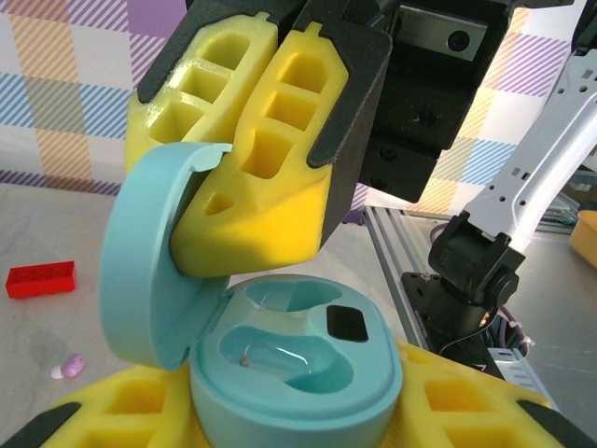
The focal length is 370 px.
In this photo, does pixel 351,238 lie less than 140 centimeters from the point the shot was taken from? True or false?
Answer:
True
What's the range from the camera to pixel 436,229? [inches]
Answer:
21.3 inches
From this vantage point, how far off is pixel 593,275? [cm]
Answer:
63.2 centimeters
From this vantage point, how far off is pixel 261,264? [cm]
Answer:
8.1 centimeters
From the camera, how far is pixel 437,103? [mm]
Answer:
115 millimeters
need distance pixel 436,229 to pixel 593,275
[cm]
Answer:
33.7 centimeters
